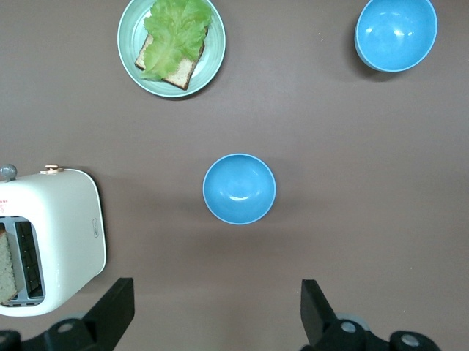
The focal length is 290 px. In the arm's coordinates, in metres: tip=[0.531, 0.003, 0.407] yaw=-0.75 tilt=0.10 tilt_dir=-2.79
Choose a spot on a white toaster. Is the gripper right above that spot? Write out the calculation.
White toaster: pixel (51, 217)
Where the gripper would land: (240, 174)
Offset right in the image ≈ -0.286 m
Offset up in the image ≈ -0.038 m
Image right, in the arm's axes = (cos(yaw), sin(yaw)) = (cos(-0.75), sin(-0.75)) = (0.732, -0.682)
Image up, in the arm's axes = (-sin(yaw), cos(yaw)) = (0.682, 0.732)
Move = offset right × image right + offset up × image up = -0.286 × (0.732, -0.682) + (-0.038) × (0.682, 0.732) = (-0.235, 0.167) m
Target = tip + move = (0.531, 0.003) + (-0.235, 0.167) = (0.296, 0.170) m
Length of the move = √((-0.235)² + 0.167²) = 0.288 m
Lined up (within 0.02 m)? 0.288 ≥ 0.02, so no
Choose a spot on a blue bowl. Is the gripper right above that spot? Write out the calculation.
Blue bowl: pixel (238, 189)
Where the gripper would land: (240, 174)
Offset right in the image ≈ -0.005 m
Offset up in the image ≈ -0.030 m
Image right, in the arm's axes = (cos(yaw), sin(yaw)) = (cos(-0.75), sin(-0.75)) = (0.732, -0.682)
Image up, in the arm's axes = (-sin(yaw), cos(yaw)) = (0.682, 0.732)
Move = offset right × image right + offset up × image up = -0.005 × (0.732, -0.682) + (-0.030) × (0.682, 0.732) = (-0.024, -0.019) m
Target = tip + move = (0.531, 0.003) + (-0.024, -0.019) = (0.507, -0.016) m
Length of the move = √((-0.024)² + (-0.019)²) = 0.031 m
Lined up (within 0.02 m)? 0.031 ≥ 0.02, so no
